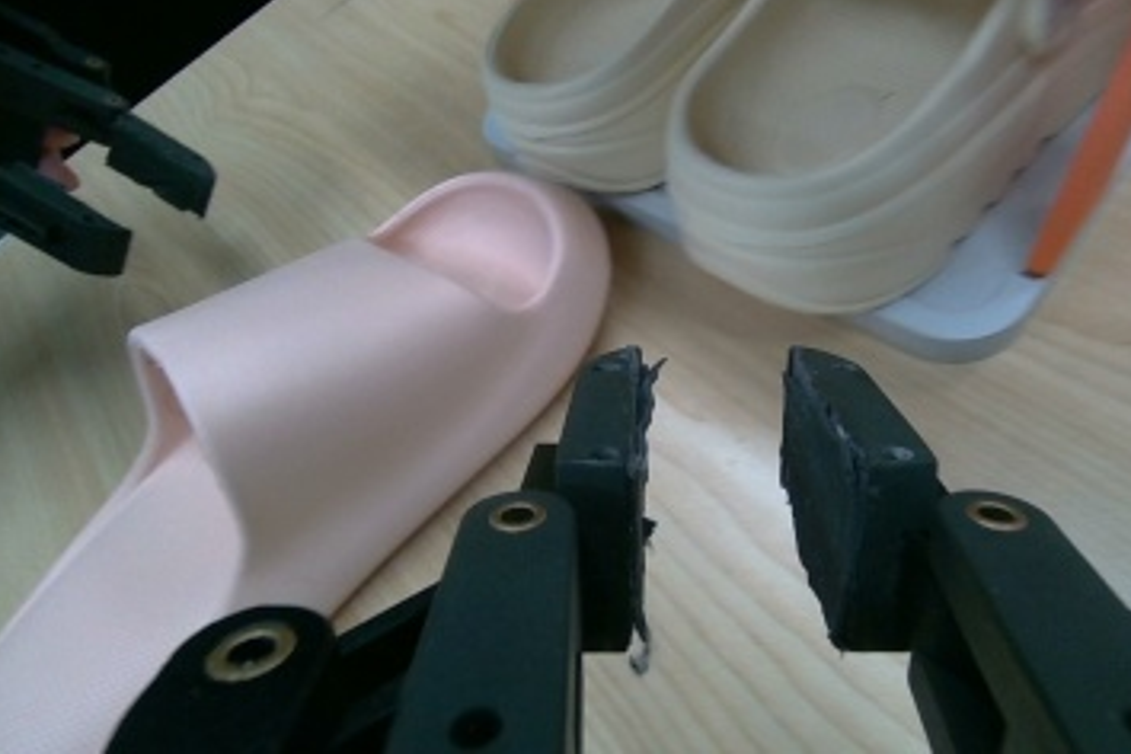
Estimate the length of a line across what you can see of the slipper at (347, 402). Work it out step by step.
Real size ≈ 22.7 cm
Endpoints: (43, 582), (604, 251)
Size in pixels = √((604 − 43)² + (582 − 251)²) = 651 px
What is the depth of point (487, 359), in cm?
21.0
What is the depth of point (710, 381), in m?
0.224
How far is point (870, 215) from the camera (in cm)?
17.4
